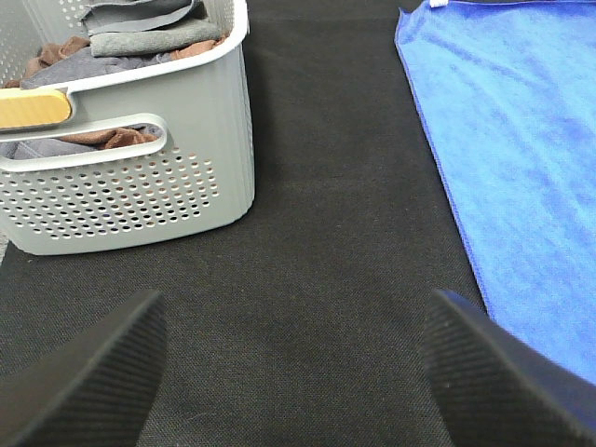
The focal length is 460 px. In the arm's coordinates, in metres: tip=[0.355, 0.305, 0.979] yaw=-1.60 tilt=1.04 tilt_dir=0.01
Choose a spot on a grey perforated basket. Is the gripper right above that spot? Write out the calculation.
Grey perforated basket: at (141, 177)
Spot straight below the gripper: below the image
Gap right in the image: about -0.128 m
Gap up in the image: about 0.193 m
Image right, in the arm's axes = (cos(yaw), sin(yaw)) = (cos(-1.60), sin(-1.60)) = (-0.029, -1.000)
Image up, in the arm's axes = (-sin(yaw), cos(yaw)) = (1.000, -0.029)
Move = gap right * image right + gap up * image up = -0.128 * (-0.029, -1.000) + 0.193 * (1.000, -0.029) = (0.197, 0.122) m
Target = tip + move = (0.355, 0.305) + (0.197, 0.122) = (0.552, 0.427) m
Length of the move = sqrt(0.197^2 + 0.122^2) = 0.232 m
Lined up (within 0.02 m)? 0.232 >= 0.02, so no
